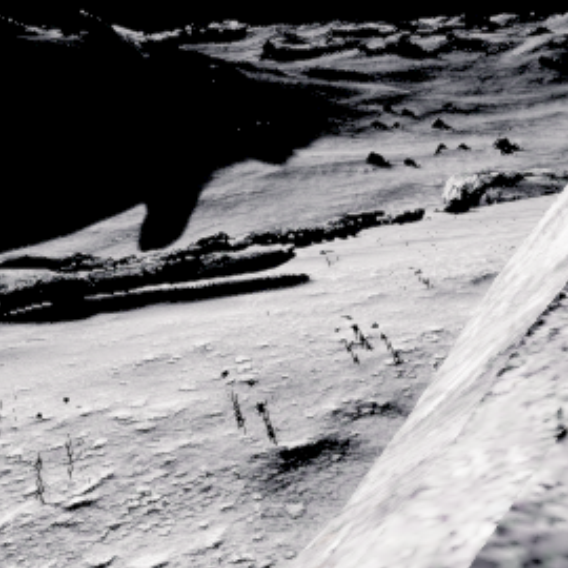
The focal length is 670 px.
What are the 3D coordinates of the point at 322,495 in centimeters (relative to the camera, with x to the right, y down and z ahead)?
(13, 62, 200)

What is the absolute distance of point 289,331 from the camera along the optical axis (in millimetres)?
3761

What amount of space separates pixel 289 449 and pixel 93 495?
601 mm

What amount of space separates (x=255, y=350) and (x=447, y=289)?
1530 mm

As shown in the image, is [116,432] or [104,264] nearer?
[116,432]

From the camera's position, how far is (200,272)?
556cm

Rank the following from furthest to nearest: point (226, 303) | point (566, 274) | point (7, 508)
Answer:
point (226, 303) > point (566, 274) > point (7, 508)

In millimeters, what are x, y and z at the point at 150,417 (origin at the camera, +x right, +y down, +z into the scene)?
(-487, 518, 2759)

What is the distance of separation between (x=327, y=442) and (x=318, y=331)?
1410mm

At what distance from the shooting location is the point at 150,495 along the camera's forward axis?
214cm

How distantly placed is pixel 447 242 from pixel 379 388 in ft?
17.4

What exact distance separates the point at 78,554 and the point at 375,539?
846 millimetres

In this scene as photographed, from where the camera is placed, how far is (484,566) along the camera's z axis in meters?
1.18

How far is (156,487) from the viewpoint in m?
2.18

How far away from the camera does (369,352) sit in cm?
323

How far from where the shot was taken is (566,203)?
3.53 meters

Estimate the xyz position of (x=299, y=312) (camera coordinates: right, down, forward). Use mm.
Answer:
(128, 178, 4234)

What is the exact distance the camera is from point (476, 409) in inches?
71.6

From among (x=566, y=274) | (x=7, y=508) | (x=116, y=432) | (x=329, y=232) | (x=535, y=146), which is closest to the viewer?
(x=7, y=508)

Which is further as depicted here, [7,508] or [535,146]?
[535,146]

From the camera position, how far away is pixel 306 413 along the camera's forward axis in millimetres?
2594

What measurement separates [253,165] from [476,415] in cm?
7291

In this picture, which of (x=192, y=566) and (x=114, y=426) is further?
(x=114, y=426)
